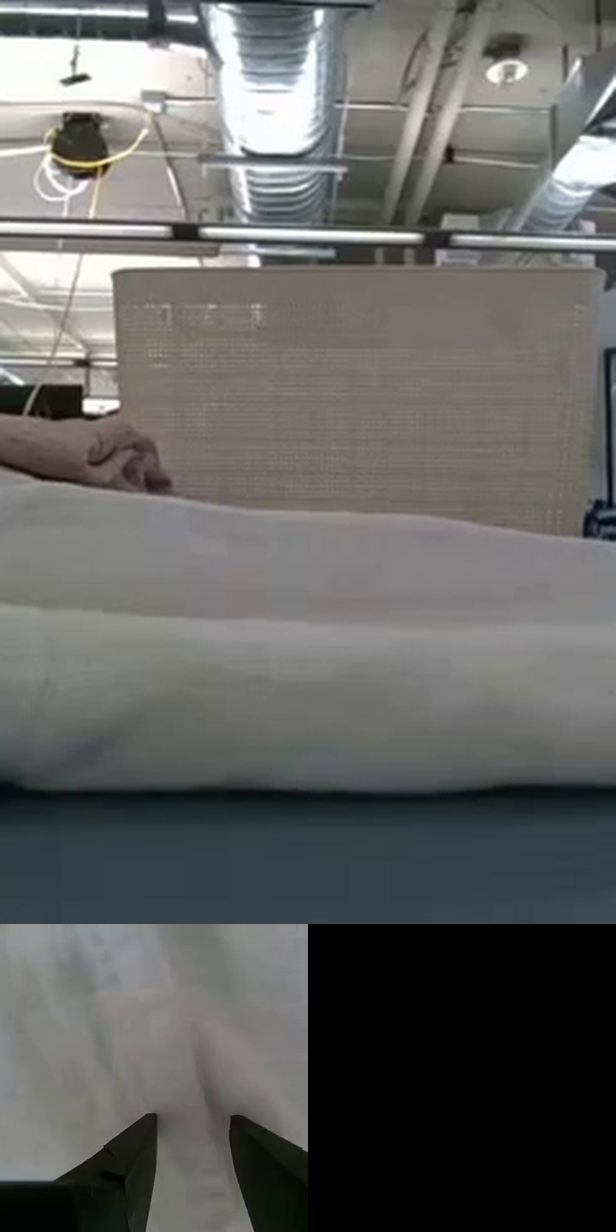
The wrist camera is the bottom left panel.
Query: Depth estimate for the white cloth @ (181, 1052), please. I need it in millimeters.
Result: ~117 millimeters
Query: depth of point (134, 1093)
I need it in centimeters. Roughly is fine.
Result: ~12 centimeters
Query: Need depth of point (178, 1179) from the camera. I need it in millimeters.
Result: ~132 millimeters
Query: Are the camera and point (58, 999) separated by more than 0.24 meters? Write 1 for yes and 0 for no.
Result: 0
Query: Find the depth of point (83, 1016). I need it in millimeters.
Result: ~117 millimeters
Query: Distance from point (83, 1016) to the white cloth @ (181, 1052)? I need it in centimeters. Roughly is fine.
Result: ~4 centimeters
